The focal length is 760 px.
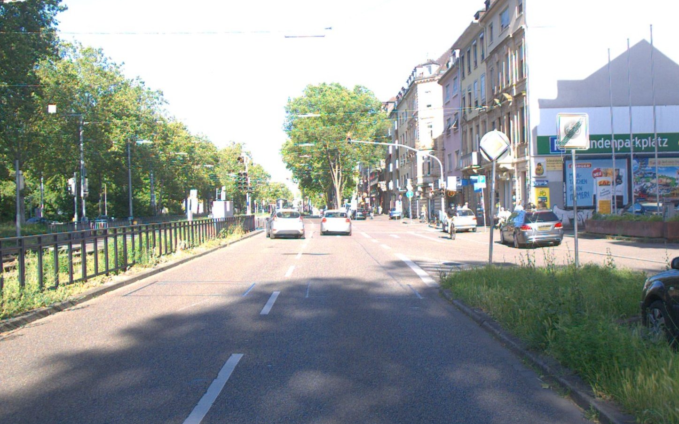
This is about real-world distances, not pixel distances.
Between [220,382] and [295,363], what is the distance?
3.50ft

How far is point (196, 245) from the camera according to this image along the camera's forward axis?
25241 mm

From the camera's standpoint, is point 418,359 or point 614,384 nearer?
point 614,384

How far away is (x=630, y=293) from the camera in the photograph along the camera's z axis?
11.4 meters

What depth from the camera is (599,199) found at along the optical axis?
117ft

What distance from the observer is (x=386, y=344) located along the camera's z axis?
8.41 meters

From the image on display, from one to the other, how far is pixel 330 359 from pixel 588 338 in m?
2.59

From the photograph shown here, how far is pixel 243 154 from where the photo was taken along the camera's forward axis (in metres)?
46.1

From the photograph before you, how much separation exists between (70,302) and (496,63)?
42940 millimetres

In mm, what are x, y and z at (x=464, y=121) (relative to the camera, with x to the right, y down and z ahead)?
(10359, -7183, 62541)

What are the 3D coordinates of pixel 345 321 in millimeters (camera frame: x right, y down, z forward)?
(78, 1389, 10071)

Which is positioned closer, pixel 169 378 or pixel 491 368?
pixel 169 378

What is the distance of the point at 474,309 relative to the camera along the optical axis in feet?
35.7

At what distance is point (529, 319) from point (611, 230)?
2569 centimetres

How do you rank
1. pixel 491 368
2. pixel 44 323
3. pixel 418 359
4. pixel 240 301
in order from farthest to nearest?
pixel 240 301 > pixel 44 323 > pixel 418 359 > pixel 491 368

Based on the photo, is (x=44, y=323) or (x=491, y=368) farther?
(x=44, y=323)

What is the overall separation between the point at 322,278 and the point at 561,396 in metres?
10.3

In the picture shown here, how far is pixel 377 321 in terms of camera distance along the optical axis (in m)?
10.1

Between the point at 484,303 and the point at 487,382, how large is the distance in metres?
4.45

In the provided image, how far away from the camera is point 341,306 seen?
38.0ft

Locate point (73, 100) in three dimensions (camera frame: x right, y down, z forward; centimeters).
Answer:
(-2283, -911, 6562)

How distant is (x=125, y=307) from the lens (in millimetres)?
11491

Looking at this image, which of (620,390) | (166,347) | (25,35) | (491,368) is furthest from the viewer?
(25,35)
